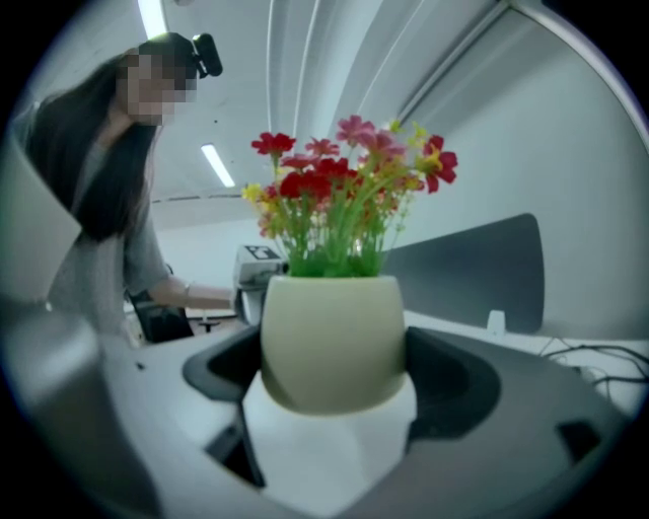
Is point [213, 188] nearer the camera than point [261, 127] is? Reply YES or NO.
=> NO.
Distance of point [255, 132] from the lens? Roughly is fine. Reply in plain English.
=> I'd estimate 6 feet.
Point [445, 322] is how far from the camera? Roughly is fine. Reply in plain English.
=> Estimated at 1 foot.
